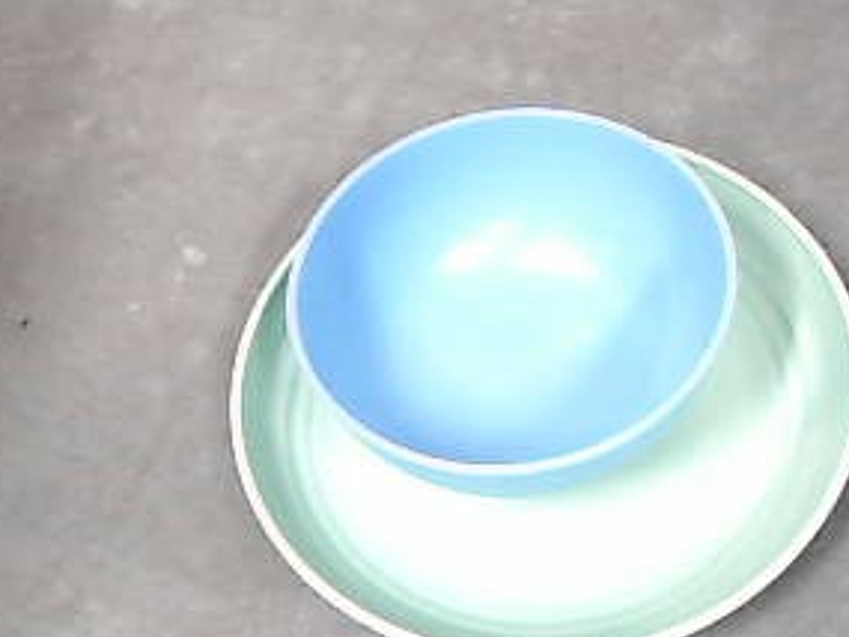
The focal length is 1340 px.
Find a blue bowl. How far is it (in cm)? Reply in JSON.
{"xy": [510, 287], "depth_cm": 47.9}
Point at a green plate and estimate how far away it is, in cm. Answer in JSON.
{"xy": [618, 564], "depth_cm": 41.8}
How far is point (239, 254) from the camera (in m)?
0.51
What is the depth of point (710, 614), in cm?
38.1
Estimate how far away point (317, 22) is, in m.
0.56
